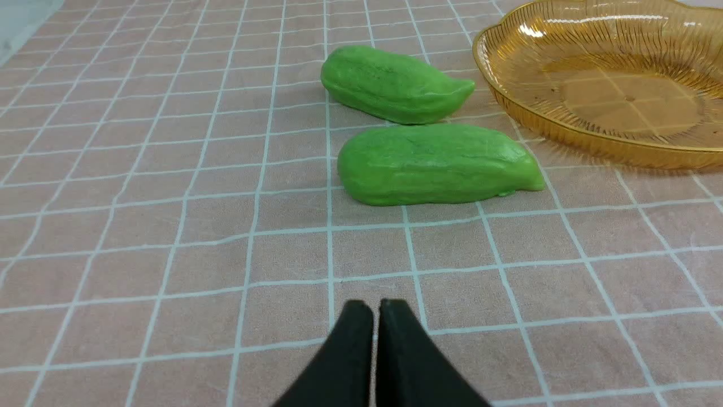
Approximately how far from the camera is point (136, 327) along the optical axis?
0.875 feet

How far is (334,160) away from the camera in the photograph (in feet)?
1.206

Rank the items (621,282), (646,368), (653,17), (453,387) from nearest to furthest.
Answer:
(453,387), (646,368), (621,282), (653,17)

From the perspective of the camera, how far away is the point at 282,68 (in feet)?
1.577

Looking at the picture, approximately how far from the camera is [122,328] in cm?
26.7

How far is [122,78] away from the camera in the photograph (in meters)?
0.481

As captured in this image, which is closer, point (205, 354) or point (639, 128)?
point (205, 354)

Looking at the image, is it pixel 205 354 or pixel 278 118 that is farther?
pixel 278 118

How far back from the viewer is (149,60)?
508mm

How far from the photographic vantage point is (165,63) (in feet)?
1.645

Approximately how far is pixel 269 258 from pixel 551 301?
157mm

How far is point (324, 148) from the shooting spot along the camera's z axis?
379 mm

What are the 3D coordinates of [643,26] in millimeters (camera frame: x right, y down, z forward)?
(243, -159, 446)

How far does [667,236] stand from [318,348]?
208mm

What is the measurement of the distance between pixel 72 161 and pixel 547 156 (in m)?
0.347

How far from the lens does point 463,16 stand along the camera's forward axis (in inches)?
21.58

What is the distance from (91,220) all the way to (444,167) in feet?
0.752

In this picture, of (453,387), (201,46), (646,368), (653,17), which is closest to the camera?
(453,387)

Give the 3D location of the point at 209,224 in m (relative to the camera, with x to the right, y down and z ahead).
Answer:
(-0.098, 0.009, 0.324)

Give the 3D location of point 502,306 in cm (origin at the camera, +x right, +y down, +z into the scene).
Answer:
(7.2, 5.0, 26.4)

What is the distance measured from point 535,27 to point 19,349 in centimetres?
44.2

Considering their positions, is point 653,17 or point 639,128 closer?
point 639,128

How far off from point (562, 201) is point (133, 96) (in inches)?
14.51
